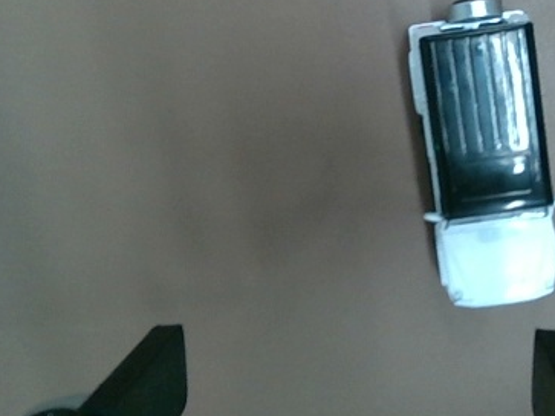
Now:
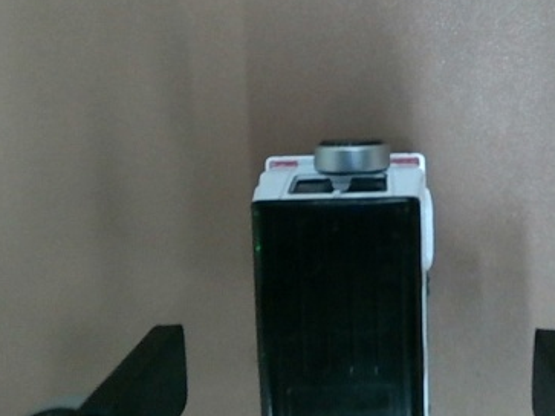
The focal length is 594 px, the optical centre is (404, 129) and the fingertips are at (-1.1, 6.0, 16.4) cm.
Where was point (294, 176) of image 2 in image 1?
[437, 28]
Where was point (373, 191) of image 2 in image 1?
[499, 24]
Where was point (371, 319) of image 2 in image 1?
[504, 108]
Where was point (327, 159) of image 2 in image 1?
[459, 12]
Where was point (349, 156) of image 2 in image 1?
[474, 7]
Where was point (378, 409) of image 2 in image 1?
[517, 171]
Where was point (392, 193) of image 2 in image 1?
[512, 23]
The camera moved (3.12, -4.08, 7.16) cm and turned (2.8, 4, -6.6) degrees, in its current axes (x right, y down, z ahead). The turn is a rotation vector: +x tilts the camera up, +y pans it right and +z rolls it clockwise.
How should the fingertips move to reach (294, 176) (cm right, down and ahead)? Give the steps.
In image 1: (437, 28)
Lens distortion: small
Corrected for the turn = (437, 28) rotated by (-2.8, -4, 6.6) degrees = (405, 60)
Shift in y = 60 - 176 = -116 px
Pixels from centre = 60 - 129 = -69 px
Depth = (focal length * move down - pixels from centre * move ahead) / shift = (594 * (-4.08) - (-69) * 7.16) / (-116) = (-2423.52 - (-494.04)) / (-116) = -1929.48 / (-116) = 16.6 cm
Right of the camera = (x - centre x) * depth / focal length = (294 - 404) * 16.6 / 594 = -3.1 cm
Down from the camera = (y - centre y) * depth / focal length = (176 - 129) * 16.6 / 594 = 1.3 cm
From the fingertips = (right, down, depth) - fingertips = (-3.1, 1.3, 16.6) - (-1.1, 6.0, 16.4) = (-2.0, -4.7, 0.2) cm
If I closed now, would that point be between the fingertips? no
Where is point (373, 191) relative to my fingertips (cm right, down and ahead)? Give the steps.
In image 1: (499, 24)
Lens distortion: small
Corrected for the turn = (499, 24) rotated by (-2.8, -4, 6.6) degrees = (466, 64)
Shift in y = 64 - 191 = -127 px
Pixels from centre = 64 - 129 = -65 px
Depth = (focal length * move down - pixels from centre * move ahead) / shift = (594 * (-4.08) - (-65) * 7.16) / (-127) = (-2423.52 - (-465.4)) / (-127) = -1958.12 / (-127) = 15.4 cm
Right of the camera = (x - centre x) * depth / focal length = (373 - 404) * 15.4 / 594 = -0.8 cm
Down from the camera = (y - centre y) * depth / focal length = (191 - 129) * 15.4 / 594 = 1.6 cm
From the fingertips = (right, down, depth) - fingertips = (-0.8, 1.6, 15.4) - (-1.1, 6.0, 16.4) = (0.3, -4.4, -1.0) cm
If I closed now, would that point be between the fingertips? no
